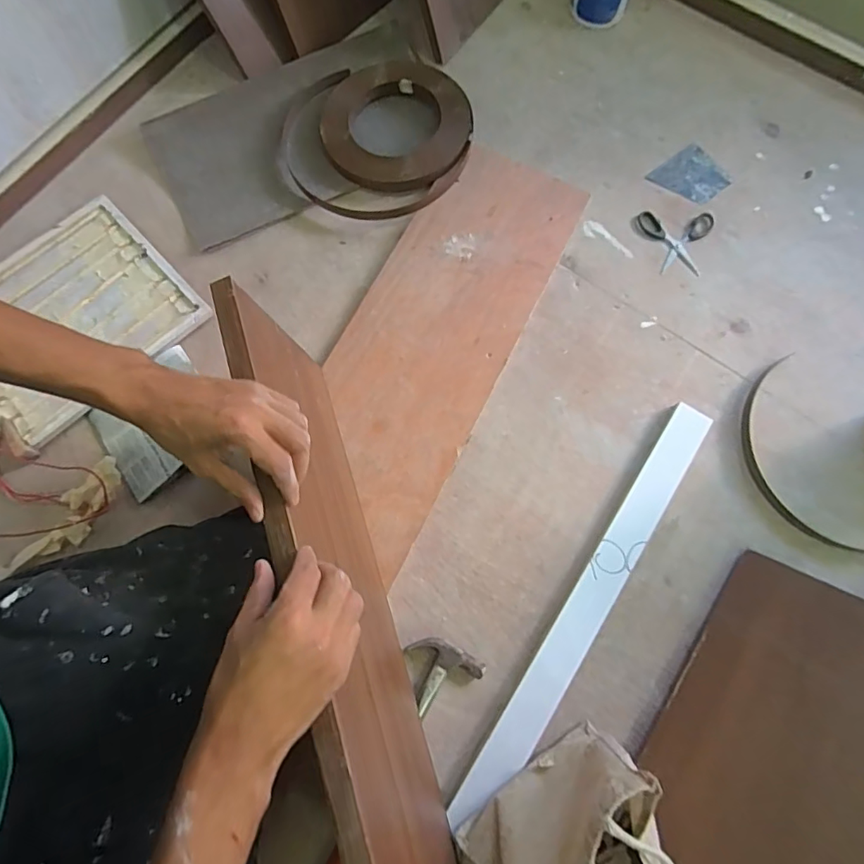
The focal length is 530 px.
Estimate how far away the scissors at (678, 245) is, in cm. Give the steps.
Edge pixels: (632, 221), (714, 221)
Real span across the line of sight ≈ 13.2 cm
Span in pixels = 714 − 632 = 82 px
Depth = focal length × real span ÷ span in pixels = 530 × 13.2 ÷ 82 = 85.3 cm
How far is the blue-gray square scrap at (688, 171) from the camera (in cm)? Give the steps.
Edge pixels: (656, 186), (703, 149)
Real span across the line of sight ≈ 10.0 cm
Span in pixels = √((703 − 656)² + (186 − 149)²) = 60 px
Depth = focal length × real span ÷ span in pixels = 530 × 10.0 ÷ 60 = 88.3 cm
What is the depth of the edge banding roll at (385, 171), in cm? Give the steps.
Edge pixels: (280, 139), (472, 139)
Real span across the line of sight ≈ 31.8 cm
Span in pixels = 472 − 280 = 192 px
Depth = focal length × real span ÷ span in pixels = 530 × 31.8 ÷ 192 = 87.8 cm
